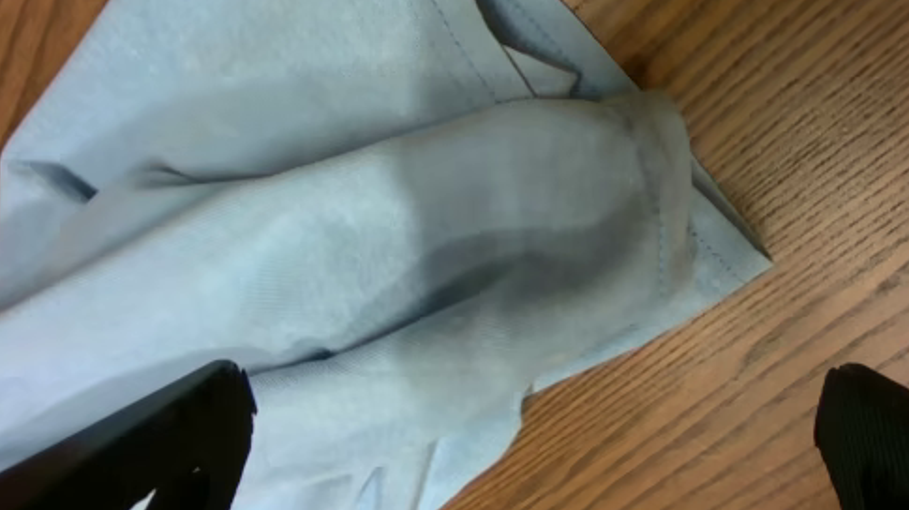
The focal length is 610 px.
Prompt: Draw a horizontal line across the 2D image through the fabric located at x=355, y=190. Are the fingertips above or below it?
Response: below

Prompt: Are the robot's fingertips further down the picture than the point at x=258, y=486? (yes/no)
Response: no

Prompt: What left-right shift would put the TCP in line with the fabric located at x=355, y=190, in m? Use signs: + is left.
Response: 0.052

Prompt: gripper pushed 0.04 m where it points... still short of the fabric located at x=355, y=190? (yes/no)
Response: yes

